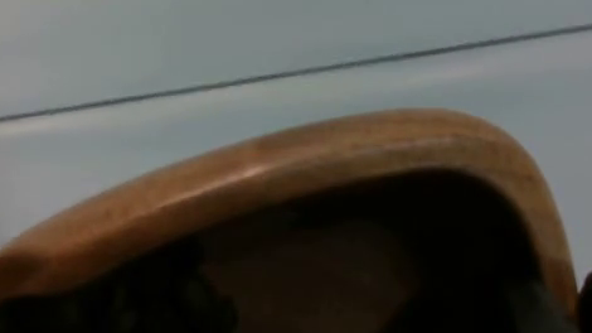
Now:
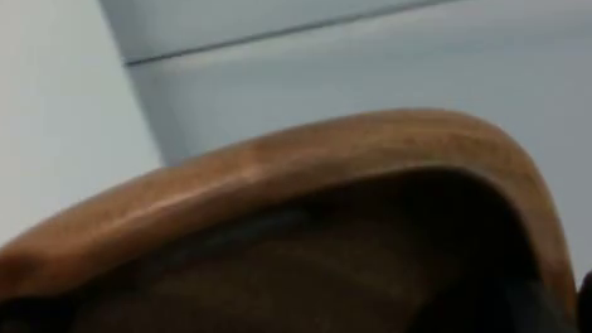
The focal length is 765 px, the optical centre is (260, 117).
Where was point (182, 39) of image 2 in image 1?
out of view
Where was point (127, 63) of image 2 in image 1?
out of view
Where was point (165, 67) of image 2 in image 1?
out of view
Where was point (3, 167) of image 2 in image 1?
out of view
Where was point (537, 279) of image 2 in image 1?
on the gripper
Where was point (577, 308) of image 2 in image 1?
on the gripper
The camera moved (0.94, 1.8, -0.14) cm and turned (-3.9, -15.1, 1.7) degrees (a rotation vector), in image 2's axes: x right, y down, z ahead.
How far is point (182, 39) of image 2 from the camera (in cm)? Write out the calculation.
In image 1: out of view, so can't triangulate
Estimated depth ≈ 58.7 cm
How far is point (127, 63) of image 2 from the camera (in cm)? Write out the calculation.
In image 1: out of view, so can't triangulate
Estimated depth ≈ 62.1 cm
